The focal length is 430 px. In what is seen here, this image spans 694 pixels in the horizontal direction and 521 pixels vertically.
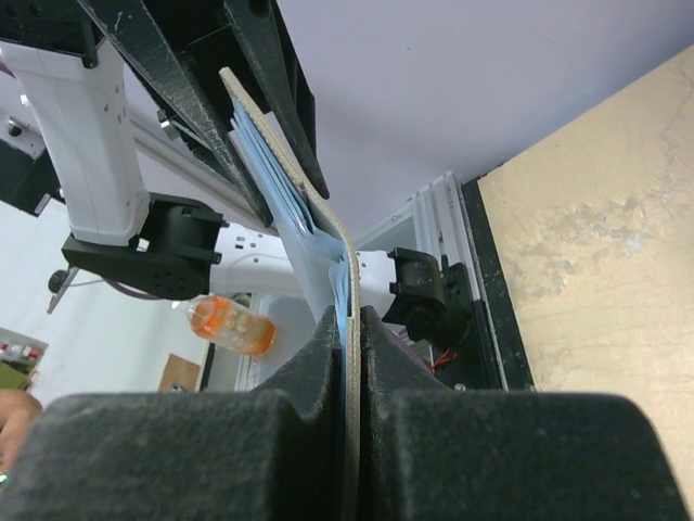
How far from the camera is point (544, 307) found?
0.50 meters

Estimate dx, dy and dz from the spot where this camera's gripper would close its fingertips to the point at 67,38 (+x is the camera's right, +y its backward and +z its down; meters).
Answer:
(-0.168, -0.099, -0.150)

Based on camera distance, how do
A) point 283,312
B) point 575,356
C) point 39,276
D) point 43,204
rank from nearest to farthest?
point 575,356
point 283,312
point 43,204
point 39,276

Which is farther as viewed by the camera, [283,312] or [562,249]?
[283,312]

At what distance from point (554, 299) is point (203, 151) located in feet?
1.41

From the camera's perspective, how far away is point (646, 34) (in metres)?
0.54

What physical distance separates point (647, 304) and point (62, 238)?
2.92m

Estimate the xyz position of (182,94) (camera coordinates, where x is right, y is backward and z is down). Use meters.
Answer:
(-0.070, -0.173, -0.070)

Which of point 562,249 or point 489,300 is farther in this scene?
point 489,300

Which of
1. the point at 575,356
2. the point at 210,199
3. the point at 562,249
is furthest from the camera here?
the point at 210,199

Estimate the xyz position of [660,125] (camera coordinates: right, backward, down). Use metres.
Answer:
(0.368, -0.504, -0.169)

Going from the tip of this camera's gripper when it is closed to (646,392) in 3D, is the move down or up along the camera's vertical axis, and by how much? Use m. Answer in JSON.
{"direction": "down", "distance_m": 0.101}

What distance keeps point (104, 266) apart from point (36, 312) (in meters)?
2.43

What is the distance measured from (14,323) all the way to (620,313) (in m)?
2.73

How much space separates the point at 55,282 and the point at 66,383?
1.49 metres

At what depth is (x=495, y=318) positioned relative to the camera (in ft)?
1.79

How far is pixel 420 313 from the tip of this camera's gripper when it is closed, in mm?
342

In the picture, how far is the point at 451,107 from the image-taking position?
636mm

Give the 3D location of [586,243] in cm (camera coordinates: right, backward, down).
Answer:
(27.5, -50.2, -2.7)

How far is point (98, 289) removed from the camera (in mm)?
2523

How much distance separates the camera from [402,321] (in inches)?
19.71

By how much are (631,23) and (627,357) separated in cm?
42.4

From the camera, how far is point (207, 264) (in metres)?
0.41

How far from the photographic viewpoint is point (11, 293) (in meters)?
2.25

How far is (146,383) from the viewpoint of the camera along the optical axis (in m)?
2.49

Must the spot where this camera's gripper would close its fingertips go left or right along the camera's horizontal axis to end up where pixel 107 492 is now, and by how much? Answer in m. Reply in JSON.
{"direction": "left", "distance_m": 0.017}

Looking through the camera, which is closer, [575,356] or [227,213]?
[575,356]
